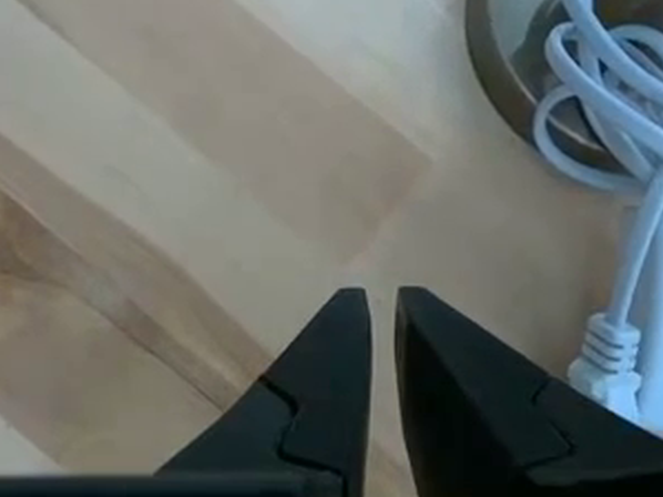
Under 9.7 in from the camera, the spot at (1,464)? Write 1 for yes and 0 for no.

1

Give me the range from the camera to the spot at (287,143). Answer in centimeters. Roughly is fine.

21 cm.

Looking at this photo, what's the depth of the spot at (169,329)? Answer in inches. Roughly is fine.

8 in.

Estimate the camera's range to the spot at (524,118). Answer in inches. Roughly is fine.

8 in.

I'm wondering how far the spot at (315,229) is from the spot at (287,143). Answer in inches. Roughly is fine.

1 in.

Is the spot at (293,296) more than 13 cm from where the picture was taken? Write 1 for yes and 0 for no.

1

